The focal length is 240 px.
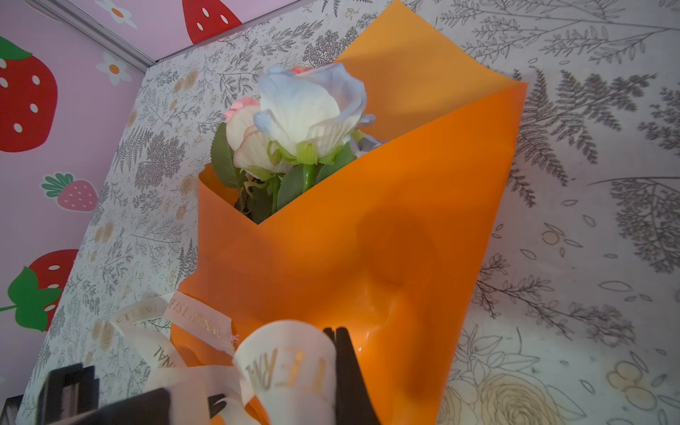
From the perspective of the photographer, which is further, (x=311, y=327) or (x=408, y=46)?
(x=408, y=46)

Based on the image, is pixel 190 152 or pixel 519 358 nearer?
pixel 519 358

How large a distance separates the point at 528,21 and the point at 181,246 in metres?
0.411

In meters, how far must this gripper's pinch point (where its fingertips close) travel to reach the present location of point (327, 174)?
0.096

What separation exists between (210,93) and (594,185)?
449 mm

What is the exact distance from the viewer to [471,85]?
17.9 cm

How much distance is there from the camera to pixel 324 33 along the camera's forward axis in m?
0.278

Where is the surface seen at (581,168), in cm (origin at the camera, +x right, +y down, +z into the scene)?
(14.2, -2.1, 13.8)

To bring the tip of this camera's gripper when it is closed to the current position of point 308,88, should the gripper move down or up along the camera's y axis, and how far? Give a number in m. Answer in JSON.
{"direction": "up", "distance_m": 0.109}

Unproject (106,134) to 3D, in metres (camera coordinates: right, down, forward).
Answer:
(-0.535, -0.157, 0.556)

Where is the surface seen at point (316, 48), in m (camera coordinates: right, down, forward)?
(-0.023, -0.173, 0.279)

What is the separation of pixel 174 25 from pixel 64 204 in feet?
1.402

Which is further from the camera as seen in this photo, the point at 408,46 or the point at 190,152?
the point at 190,152

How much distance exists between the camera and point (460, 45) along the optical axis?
0.193 m

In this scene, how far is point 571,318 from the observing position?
0.125 metres

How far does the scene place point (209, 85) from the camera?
15.20 inches

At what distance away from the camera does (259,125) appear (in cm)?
14.9

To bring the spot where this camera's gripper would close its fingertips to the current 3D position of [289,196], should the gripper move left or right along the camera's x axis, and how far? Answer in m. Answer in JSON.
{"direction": "left", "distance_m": 0.034}

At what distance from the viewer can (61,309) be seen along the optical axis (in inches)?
18.10

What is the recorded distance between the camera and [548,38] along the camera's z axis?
16.3 centimetres

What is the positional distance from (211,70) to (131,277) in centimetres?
33.0

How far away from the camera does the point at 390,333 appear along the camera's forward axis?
0.520ft

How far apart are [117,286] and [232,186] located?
1.078 feet

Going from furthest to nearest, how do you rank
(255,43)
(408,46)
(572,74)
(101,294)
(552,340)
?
(101,294) > (255,43) > (408,46) > (572,74) > (552,340)

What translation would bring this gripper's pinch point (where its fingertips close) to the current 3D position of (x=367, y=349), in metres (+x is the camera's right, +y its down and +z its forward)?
(0.023, 0.041, 0.069)

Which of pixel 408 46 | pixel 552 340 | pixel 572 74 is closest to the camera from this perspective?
pixel 552 340

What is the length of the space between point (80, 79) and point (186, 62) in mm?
271
